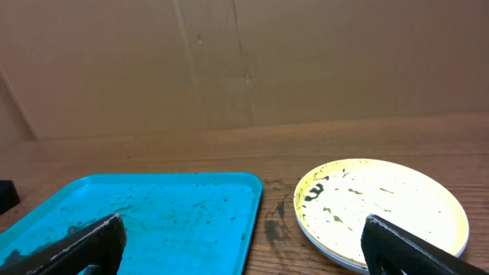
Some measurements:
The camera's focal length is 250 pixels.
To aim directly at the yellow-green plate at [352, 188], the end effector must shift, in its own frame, down.
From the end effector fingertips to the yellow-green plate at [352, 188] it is 30.7 cm.
